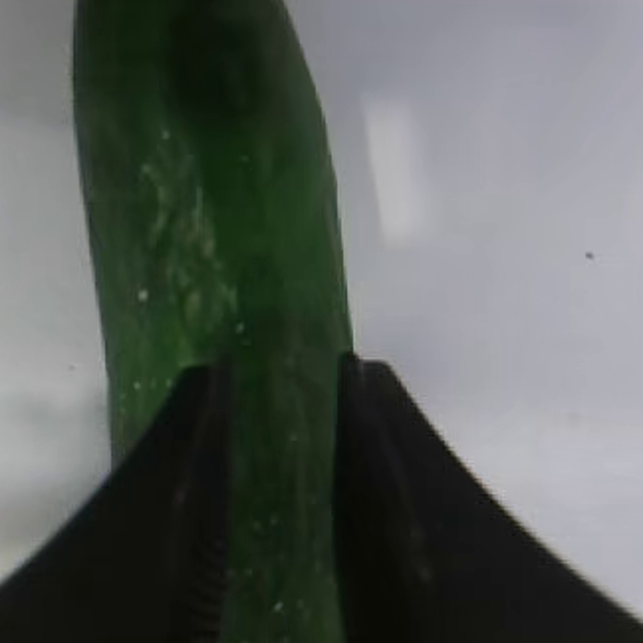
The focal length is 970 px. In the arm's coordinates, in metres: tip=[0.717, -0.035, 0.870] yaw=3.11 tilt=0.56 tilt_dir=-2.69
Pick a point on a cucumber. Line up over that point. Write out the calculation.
Cucumber: at (215, 290)
Where the gripper would land: (279, 418)
Gap right in the picture ≈ -0.007 m
Gap up in the picture ≈ 0.017 m
Picture right, in the arm's axes = (cos(yaw), sin(yaw)) = (cos(3.11), sin(3.11)) = (-1.000, 0.032)
Picture up, in the arm's axes = (-sin(yaw), cos(yaw)) = (-0.032, -1.000)
Move = gap right · picture right + gap up · picture up = -0.007 · (-1.000, 0.032) + 0.017 · (-0.032, -1.000) = (0.006, -0.017) m
Target = tip + move = (0.717, -0.035) + (0.006, -0.017) = (0.723, -0.052) m
Distance to move = √(0.006² + (-0.017)²) = 0.018 m
Lined up before moving (within 0.02 m)? 0.018 < 0.02, so yes
